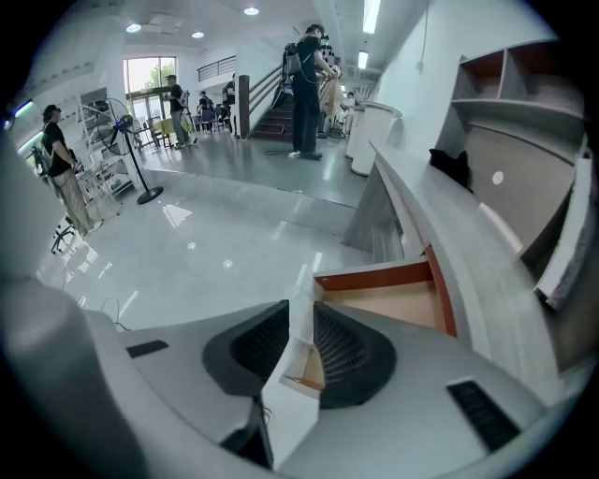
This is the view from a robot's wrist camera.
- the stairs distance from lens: 2.61 metres.
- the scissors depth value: Can't see any scissors.
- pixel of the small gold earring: No small gold earring visible.
